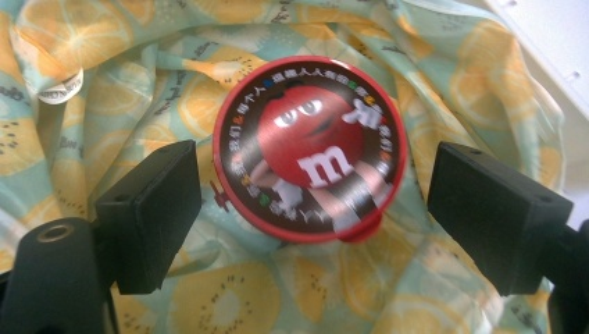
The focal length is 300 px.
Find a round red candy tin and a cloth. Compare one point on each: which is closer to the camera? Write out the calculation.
Round red candy tin: at (310, 148), depth: about 8.5 cm
Cloth: at (154, 57), depth: about 16.2 cm
Comparison: 8.5 < 16.2
Answer: round red candy tin
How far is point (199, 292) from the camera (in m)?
0.12
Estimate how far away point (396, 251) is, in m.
0.15
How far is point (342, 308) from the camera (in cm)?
14.8
